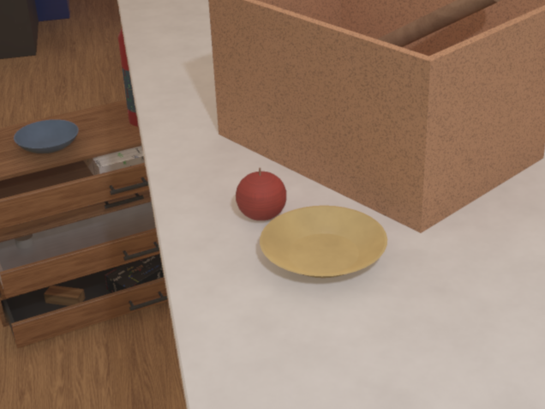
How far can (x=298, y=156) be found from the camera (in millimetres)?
1200

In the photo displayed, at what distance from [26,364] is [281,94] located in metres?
1.314

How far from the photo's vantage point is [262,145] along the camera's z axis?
49.27 inches

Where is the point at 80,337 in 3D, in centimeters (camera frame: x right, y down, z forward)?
(-48.6, 33.7, 229.0)

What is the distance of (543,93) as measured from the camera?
1.160m

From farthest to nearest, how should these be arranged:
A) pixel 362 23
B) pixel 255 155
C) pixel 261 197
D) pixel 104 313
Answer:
pixel 104 313, pixel 362 23, pixel 255 155, pixel 261 197

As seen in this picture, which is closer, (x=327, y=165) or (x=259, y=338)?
(x=259, y=338)

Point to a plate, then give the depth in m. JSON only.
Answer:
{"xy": [323, 241], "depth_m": 1.065}

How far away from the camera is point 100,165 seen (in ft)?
7.271

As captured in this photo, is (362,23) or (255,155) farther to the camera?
(362,23)

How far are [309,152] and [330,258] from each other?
19.6 cm

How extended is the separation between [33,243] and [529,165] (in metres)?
1.497

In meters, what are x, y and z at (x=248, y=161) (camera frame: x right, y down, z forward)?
(-0.033, -0.059, 1.249)

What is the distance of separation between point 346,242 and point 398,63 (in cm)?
21.7

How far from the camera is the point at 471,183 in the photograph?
1119 millimetres

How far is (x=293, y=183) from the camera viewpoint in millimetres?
1191

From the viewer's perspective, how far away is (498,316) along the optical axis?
0.939 m

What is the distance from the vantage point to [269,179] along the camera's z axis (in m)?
1.090
